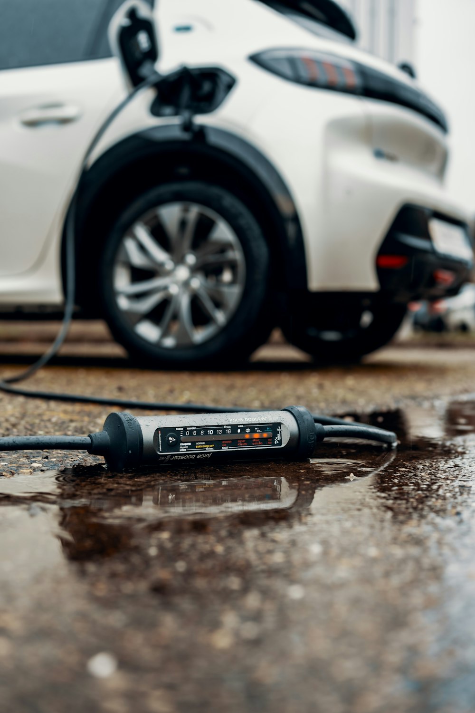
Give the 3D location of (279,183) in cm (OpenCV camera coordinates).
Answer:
(17, -70, 328)

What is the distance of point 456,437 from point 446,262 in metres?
1.50

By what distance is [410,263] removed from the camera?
335 cm

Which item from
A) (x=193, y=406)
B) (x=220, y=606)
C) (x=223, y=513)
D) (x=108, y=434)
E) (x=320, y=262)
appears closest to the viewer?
(x=220, y=606)

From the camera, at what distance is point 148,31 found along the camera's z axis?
338 centimetres

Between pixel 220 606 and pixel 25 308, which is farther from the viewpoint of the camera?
pixel 25 308

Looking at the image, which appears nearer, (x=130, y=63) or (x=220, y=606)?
(x=220, y=606)

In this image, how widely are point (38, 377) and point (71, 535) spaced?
2299mm

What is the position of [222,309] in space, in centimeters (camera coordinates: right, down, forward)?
(-6, -20, 339)

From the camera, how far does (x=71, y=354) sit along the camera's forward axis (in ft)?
17.5

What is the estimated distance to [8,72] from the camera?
364cm

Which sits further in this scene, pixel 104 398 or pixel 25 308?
pixel 25 308

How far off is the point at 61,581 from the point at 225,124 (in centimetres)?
265

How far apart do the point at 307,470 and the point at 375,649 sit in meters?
0.89

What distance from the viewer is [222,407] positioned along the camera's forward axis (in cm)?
228

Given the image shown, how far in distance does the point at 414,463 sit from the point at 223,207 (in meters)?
1.83

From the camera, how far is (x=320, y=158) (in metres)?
3.24

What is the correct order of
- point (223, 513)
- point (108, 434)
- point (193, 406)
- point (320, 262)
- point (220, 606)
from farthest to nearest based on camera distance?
point (320, 262) → point (193, 406) → point (108, 434) → point (223, 513) → point (220, 606)

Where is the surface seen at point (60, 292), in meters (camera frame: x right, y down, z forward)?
(-0.78, -0.28, 3.58)

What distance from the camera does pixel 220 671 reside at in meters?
0.79

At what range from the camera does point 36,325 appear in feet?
26.9

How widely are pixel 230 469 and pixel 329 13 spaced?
2.91 meters

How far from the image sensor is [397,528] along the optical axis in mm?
1271
